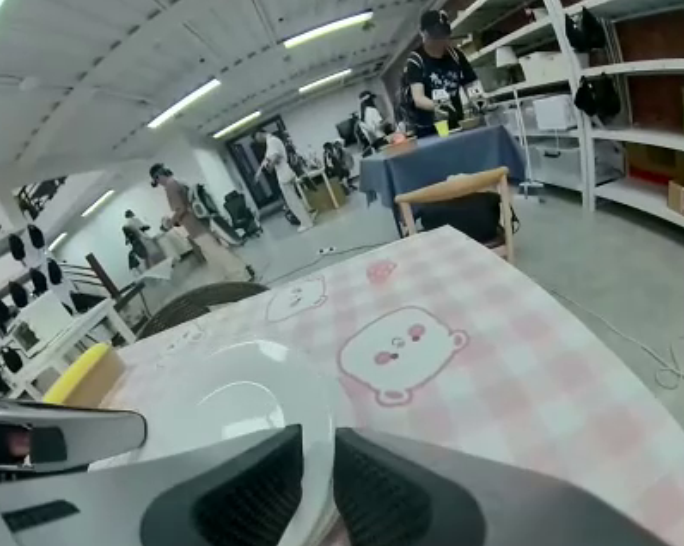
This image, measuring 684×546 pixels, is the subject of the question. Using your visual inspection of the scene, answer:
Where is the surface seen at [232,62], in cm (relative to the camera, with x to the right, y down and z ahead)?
(-158.8, -329.9, 325.0)

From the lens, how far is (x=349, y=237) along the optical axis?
116.85 inches

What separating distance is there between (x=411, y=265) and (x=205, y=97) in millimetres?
5357

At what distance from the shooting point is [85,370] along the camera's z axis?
243mm

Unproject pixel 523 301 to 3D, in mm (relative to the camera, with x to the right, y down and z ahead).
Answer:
(132, 18, 170)

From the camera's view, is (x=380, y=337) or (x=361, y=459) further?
(x=380, y=337)

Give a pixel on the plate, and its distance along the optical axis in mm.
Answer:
[217, 407], 131 mm

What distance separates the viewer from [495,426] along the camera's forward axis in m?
0.10

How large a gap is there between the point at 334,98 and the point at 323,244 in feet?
15.10

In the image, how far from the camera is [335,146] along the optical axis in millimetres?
5168

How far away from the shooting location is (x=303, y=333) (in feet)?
0.75

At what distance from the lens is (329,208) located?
4.80m

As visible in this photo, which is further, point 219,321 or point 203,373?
point 219,321

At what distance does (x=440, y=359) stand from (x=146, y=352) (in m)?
0.41

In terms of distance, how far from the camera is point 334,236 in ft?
10.58

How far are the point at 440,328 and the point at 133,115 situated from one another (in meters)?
4.92

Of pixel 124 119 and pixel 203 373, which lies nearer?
pixel 203 373

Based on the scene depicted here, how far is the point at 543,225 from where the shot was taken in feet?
5.64
